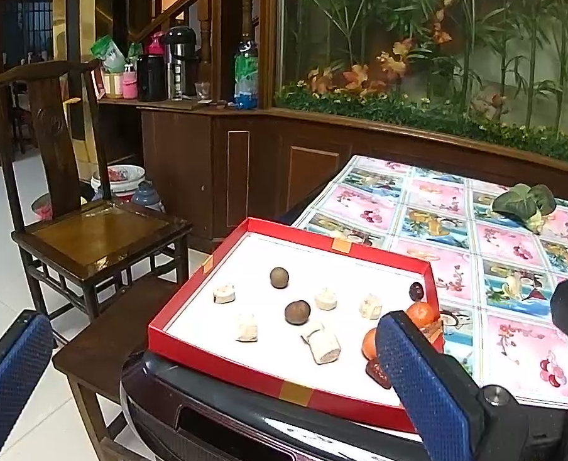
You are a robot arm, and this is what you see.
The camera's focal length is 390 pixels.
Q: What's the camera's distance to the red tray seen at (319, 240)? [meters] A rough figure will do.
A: 0.5 metres
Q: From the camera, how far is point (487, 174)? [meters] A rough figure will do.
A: 1.4 metres
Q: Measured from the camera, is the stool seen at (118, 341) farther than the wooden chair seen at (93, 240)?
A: no
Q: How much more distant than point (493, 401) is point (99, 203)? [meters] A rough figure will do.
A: 1.2 metres
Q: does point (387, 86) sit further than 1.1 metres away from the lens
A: yes
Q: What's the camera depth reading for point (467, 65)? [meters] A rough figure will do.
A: 1.4 metres
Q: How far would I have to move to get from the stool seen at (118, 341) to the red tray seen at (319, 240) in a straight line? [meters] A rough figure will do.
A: 0.5 metres
